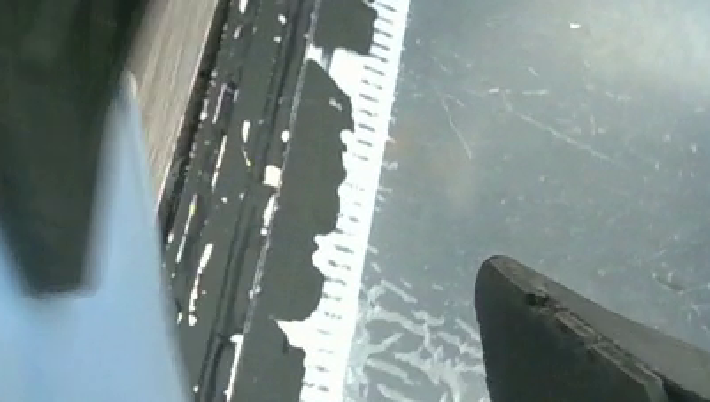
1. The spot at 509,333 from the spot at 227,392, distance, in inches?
13.2
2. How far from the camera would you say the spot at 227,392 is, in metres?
0.443
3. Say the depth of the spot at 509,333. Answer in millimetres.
135
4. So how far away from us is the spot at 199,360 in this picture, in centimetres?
44.2
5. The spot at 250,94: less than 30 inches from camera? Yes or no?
Yes.
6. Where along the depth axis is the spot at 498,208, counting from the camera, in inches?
21.9
